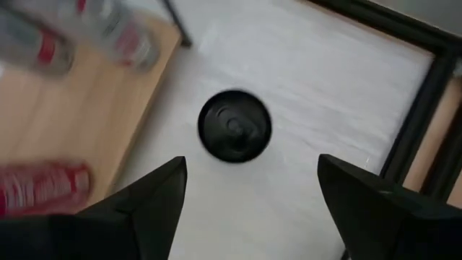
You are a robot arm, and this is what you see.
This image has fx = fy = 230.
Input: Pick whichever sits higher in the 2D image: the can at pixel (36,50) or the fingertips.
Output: the can at pixel (36,50)
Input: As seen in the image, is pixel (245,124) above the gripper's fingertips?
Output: yes
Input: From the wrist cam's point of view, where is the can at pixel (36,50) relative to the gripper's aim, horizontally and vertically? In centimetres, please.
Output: left 21.4cm / up 4.8cm
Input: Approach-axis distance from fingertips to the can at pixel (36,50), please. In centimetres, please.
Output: 16.1cm
